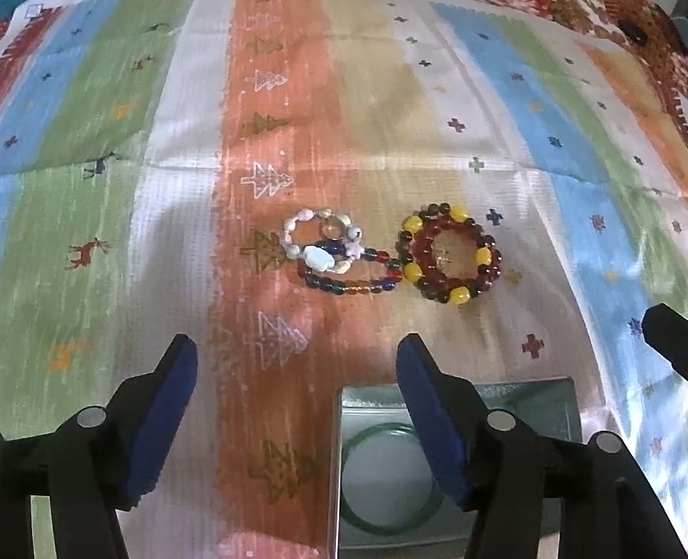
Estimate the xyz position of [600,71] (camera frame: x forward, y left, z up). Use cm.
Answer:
(55.3, -50.1, 36.9)

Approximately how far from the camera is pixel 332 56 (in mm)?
396

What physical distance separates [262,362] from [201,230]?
0.356 feet

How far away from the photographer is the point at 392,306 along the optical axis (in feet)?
0.905

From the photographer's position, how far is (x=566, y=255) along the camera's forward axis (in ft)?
1.057

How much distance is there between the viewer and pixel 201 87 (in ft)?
1.113

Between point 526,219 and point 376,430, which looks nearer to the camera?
point 376,430

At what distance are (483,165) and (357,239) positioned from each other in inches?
6.18

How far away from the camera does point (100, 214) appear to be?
0.850ft

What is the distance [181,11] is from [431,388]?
1.763ft

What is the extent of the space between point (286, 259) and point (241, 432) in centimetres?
12.4

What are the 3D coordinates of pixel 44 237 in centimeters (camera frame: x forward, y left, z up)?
(24.1, 23.0, 2.8)

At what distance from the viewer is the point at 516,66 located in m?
0.472

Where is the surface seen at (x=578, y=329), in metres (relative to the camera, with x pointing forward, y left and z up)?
(0.282, -0.192, -0.044)

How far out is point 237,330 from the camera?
0.791 feet

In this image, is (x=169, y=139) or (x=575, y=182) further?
(x=575, y=182)

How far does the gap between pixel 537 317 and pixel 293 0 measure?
498 mm

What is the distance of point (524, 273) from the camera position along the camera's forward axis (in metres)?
0.304

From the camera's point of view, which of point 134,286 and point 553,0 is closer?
point 134,286

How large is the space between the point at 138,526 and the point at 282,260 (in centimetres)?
20.1

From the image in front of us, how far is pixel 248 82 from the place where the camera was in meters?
0.354

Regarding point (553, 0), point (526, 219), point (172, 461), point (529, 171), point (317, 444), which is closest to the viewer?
point (172, 461)

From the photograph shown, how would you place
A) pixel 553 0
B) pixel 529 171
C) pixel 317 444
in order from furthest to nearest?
pixel 553 0, pixel 529 171, pixel 317 444
